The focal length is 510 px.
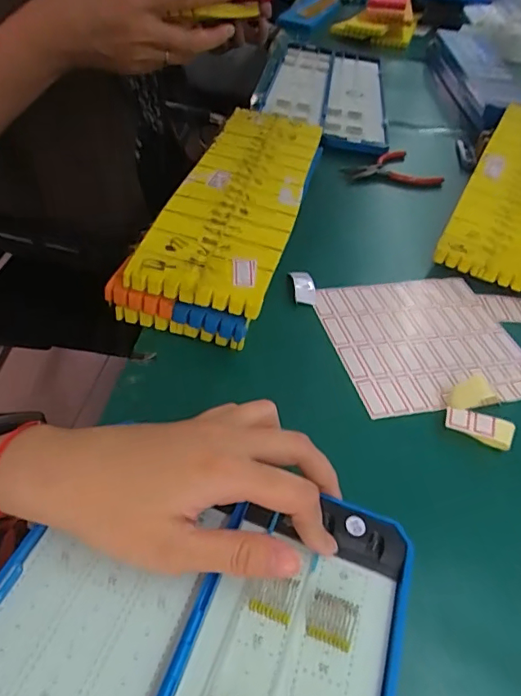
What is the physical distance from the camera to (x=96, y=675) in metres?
0.209

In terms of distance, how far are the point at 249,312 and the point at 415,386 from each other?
0.425ft

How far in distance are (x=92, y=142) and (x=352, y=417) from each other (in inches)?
22.10

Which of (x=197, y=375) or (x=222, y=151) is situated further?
(x=222, y=151)

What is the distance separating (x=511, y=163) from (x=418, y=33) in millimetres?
934

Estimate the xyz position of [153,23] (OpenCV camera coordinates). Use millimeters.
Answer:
(-94, -285, 447)

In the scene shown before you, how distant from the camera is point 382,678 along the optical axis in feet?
0.734

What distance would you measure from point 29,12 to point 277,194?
0.854 feet

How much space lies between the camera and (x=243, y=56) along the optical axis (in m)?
1.526

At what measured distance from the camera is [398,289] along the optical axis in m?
0.441

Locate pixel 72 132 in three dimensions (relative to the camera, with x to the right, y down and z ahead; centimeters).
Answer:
(-25.2, -28.9, 67.6)

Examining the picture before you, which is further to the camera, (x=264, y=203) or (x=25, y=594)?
(x=264, y=203)

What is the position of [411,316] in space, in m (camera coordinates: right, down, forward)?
(0.123, -0.026, 0.419)

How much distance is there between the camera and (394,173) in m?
0.626

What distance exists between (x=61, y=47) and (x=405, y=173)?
0.397 m

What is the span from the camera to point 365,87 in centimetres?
83.2

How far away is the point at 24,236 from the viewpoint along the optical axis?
0.654 m

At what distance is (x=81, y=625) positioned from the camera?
221mm

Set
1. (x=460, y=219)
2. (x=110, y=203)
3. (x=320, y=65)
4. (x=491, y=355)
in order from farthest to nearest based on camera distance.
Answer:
(x=320, y=65), (x=110, y=203), (x=460, y=219), (x=491, y=355)

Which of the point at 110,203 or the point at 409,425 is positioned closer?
the point at 409,425

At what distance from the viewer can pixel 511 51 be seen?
114.4 centimetres

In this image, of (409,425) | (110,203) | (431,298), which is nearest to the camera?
(409,425)
